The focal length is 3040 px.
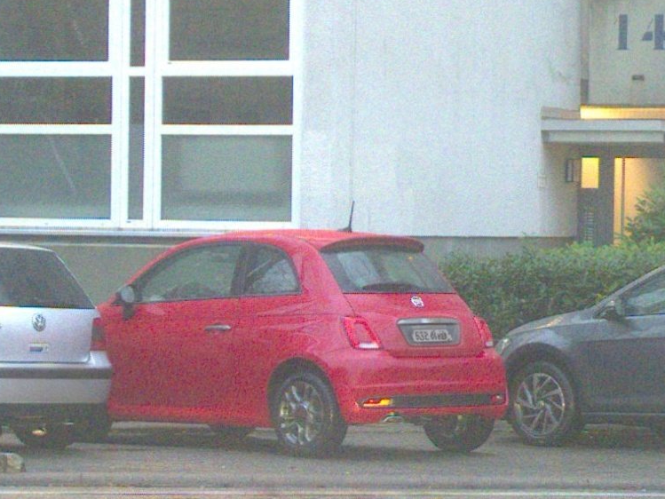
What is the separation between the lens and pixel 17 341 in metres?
19.2

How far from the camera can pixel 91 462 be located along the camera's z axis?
1933cm

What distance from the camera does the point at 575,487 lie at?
18.1 metres

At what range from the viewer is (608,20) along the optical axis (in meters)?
34.9

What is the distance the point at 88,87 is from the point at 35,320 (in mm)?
15572

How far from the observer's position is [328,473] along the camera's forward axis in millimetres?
19241

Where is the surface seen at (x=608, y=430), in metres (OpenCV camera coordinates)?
(1.94, 1.26, 21.27)

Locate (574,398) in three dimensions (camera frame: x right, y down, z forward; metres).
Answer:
(1.70, 1.04, 21.33)

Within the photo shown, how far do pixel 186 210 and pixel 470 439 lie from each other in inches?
322

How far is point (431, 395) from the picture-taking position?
19.6 meters

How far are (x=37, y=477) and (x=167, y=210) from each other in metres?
10.6

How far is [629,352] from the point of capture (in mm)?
21027

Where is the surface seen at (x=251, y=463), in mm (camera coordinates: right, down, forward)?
(-525, 1385, 19843)

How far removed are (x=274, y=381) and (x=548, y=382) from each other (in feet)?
7.71

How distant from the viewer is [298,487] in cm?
1787

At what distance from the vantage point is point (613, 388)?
2111cm
